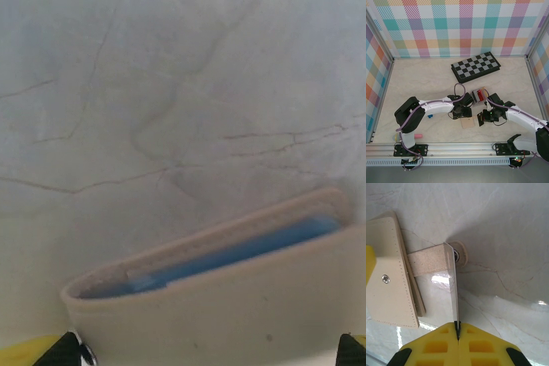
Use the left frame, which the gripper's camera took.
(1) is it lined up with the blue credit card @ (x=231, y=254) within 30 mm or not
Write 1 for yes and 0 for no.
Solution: 1
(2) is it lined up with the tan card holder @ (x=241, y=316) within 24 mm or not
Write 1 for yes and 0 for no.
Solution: 1
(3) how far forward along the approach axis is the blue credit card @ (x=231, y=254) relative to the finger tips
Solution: 0.7 in
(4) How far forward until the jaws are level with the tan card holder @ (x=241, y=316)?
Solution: 0.3 in
